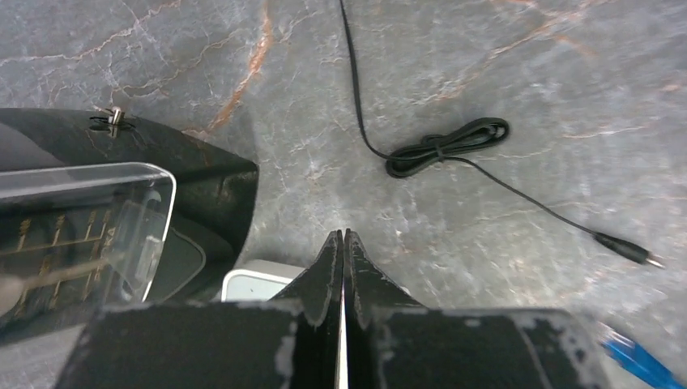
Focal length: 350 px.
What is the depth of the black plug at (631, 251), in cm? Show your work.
True size ≈ 4.0 cm
Opposite edges: (591, 232), (664, 267)
Size in the image = √((664 - 591)² + (267 - 232)²) = 81 px
Distance from the camera = focal length · true size / size in the image = 350 · 4.0 / 81 = 17.3 cm
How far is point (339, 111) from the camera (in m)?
0.197
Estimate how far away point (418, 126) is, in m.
0.191
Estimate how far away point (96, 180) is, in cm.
12.1
